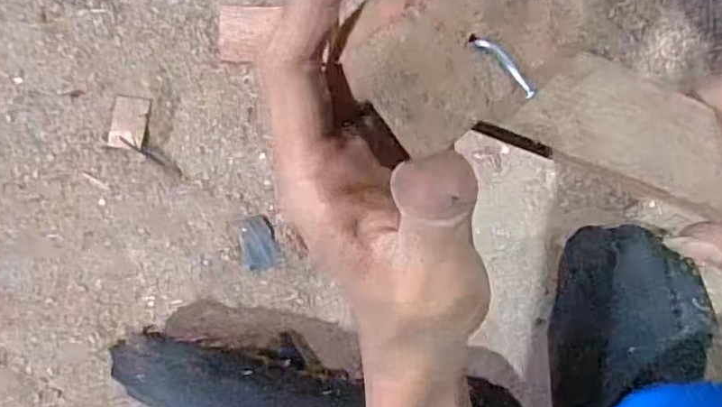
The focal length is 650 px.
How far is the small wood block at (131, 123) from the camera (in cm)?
44.4
